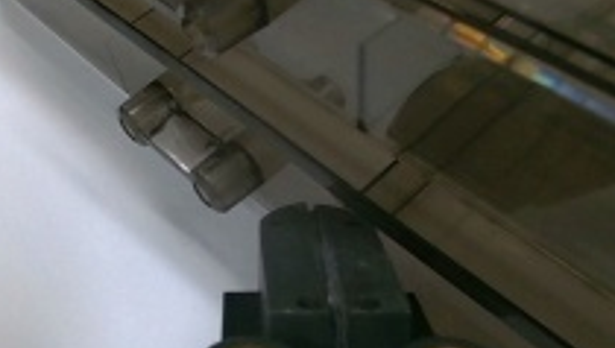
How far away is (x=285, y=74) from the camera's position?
0.09 metres

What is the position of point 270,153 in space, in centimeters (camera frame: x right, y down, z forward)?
(-0.6, -0.3, 10.3)

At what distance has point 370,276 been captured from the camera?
0.08 meters

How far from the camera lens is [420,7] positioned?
64mm

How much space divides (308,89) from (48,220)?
84 mm

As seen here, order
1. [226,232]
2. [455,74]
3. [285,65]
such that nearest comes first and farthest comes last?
1. [455,74]
2. [285,65]
3. [226,232]

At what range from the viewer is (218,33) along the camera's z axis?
87 mm

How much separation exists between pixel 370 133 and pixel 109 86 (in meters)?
0.10

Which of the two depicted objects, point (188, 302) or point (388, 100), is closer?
point (388, 100)

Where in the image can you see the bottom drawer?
(452, 232)

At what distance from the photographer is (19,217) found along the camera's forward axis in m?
0.14

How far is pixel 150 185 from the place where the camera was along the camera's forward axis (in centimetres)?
14.6

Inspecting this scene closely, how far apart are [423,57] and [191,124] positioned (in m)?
0.07

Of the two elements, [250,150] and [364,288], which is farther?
[250,150]

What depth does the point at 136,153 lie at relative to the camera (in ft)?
0.50

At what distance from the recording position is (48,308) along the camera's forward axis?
0.13 m

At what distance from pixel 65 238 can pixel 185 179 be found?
30 mm

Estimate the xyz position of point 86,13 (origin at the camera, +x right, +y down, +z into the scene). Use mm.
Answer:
(-55, -40, 156)
